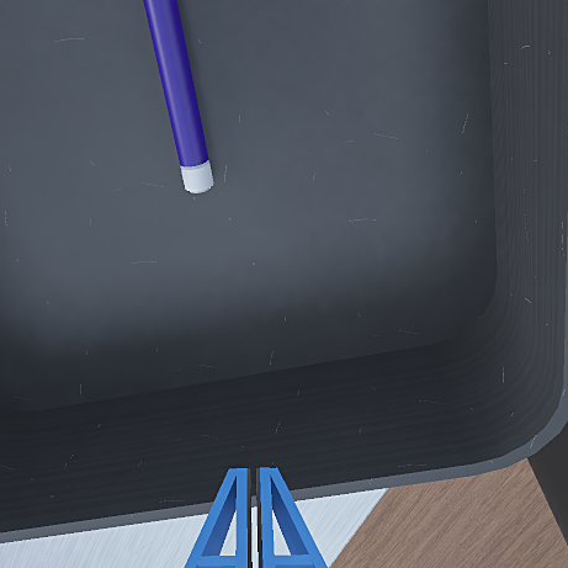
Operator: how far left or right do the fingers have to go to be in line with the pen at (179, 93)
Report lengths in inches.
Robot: About 0.8 in to the left, I think.
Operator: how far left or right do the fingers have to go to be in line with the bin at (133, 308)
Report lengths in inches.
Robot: About 1.6 in to the left, I think.
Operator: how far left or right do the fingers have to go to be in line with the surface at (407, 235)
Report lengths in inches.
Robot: About 2.1 in to the right, I think.
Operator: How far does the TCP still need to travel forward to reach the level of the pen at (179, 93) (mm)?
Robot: Approximately 116 mm.
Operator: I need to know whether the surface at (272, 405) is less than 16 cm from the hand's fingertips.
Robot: Yep.
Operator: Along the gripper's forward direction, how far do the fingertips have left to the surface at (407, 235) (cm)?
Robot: That'd be 12.6 cm.
